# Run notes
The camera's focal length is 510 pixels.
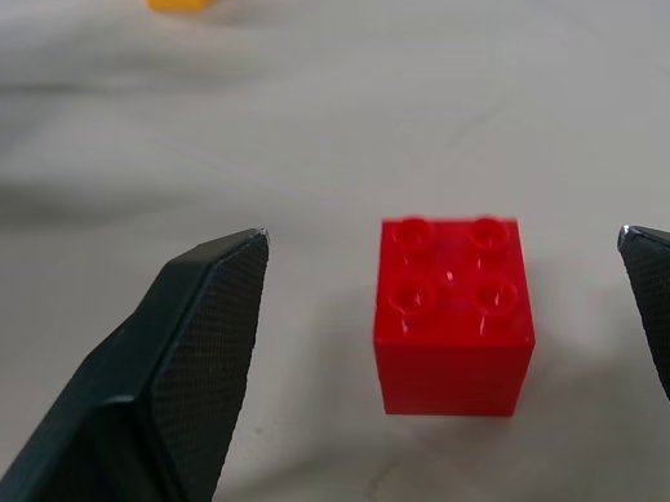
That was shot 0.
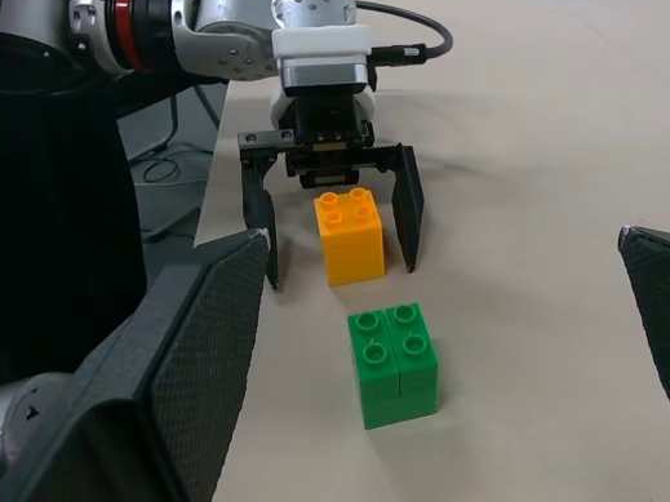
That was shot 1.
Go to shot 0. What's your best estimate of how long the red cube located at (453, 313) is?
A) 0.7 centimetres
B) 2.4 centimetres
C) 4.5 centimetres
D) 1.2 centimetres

C

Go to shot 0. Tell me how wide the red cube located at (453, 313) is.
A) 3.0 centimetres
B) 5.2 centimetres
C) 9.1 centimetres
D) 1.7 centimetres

A

